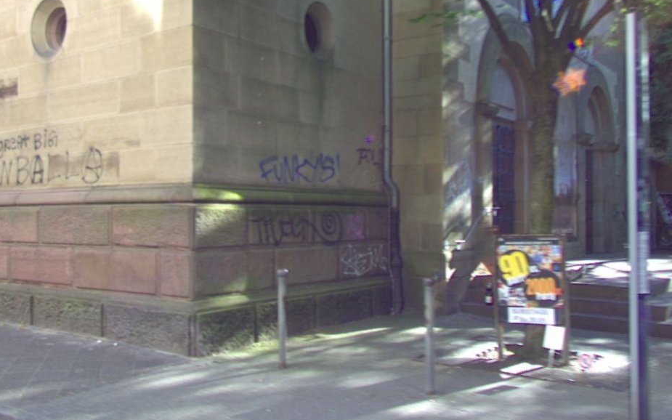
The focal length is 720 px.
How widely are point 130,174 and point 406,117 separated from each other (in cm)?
458

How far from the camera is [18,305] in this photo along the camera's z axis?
8.69 m

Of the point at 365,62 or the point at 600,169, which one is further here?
the point at 600,169

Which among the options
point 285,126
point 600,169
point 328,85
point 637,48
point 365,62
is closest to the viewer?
point 637,48

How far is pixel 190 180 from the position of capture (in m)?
7.50

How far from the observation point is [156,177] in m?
7.72

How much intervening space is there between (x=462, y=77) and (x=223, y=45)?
4.50 metres

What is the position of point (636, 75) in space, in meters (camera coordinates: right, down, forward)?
(1.96, -0.87, 5.23)

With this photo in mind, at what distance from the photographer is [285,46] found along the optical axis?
29.2 feet

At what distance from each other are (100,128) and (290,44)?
258 cm

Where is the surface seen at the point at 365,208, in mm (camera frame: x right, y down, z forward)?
(378, -24, 10322)

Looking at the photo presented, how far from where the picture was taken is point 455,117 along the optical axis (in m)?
11.0

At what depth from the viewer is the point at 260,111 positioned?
8.45 m

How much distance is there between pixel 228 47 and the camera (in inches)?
314

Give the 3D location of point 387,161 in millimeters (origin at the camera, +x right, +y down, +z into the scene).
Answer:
(729, -696, 10981)

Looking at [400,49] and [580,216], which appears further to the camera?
[580,216]

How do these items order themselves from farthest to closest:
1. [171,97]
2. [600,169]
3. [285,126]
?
[600,169], [285,126], [171,97]

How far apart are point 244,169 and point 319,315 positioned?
83.0 inches

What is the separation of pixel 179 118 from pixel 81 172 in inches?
67.8

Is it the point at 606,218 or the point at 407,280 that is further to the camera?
the point at 606,218

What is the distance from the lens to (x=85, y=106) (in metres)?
8.37

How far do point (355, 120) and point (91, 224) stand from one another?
4.03 m

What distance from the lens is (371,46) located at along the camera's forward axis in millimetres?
10768
